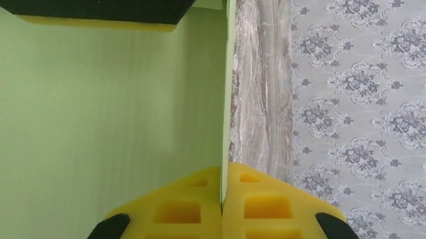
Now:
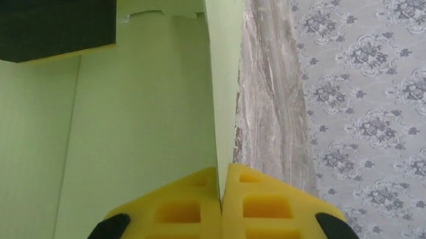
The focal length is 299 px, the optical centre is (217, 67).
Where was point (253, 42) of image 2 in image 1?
[255, 56]
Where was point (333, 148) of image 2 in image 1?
[314, 171]
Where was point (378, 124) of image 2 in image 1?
[361, 152]
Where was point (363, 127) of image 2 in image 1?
[346, 154]
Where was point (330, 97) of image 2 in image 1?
[318, 120]
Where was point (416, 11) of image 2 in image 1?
[411, 46]
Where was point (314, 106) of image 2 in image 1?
[301, 127]
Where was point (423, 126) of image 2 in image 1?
[405, 159]
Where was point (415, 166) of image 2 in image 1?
[393, 197]
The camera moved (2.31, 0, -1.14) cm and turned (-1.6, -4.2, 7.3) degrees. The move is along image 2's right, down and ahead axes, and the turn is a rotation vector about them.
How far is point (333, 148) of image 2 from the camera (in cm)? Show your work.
Match in image 1: (314, 171)
Lens distortion: small
Corrected for the turn = (314, 171) rotated by (1.6, 4.2, -7.3) degrees = (350, 150)
Shift in x = 350 - 333 = 17 px
Pixels from centre = 350 - 217 = 133 px
Depth = (focal length * move right - pixels from centre * move ahead) / shift = (299 * 2.31 - 133 * (-1.14)) / 17 = (690.69 - (-151.62)) / 17 = 842.31 / 17 = 49.5 cm
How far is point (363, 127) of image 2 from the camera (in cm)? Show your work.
Match in image 1: (346, 154)
Lens distortion: small
Corrected for the turn = (346, 154) rotated by (1.6, 4.2, -7.3) degrees = (382, 129)
Shift in x = 382 - 363 = 19 px
Pixels from centre = 382 - 217 = 165 px
Depth = (focal length * move right - pixels from centre * move ahead) / shift = (299 * 2.31 - 165 * (-1.14)) / 19 = (690.69 - (-188.1)) / 19 = 878.79 / 19 = 46.3 cm
